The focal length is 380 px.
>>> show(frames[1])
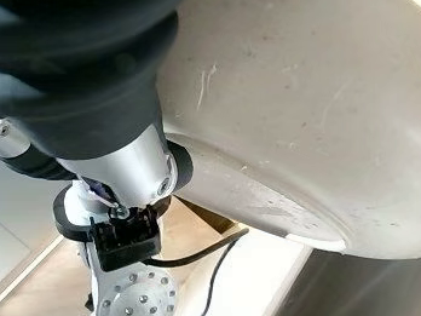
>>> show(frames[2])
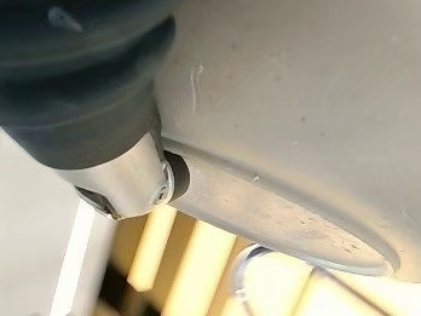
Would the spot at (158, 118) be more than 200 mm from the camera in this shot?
No.

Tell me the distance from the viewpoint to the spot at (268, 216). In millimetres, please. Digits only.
145

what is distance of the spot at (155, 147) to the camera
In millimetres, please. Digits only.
96

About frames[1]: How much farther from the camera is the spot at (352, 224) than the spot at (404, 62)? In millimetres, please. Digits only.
34

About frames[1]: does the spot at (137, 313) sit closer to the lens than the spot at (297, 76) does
No.

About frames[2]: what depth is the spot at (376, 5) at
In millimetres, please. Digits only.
70

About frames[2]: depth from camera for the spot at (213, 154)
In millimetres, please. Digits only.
95

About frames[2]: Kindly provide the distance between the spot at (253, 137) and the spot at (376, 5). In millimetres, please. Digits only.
36

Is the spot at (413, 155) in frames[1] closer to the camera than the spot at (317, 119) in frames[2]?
No.

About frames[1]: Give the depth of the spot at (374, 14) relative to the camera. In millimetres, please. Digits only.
79

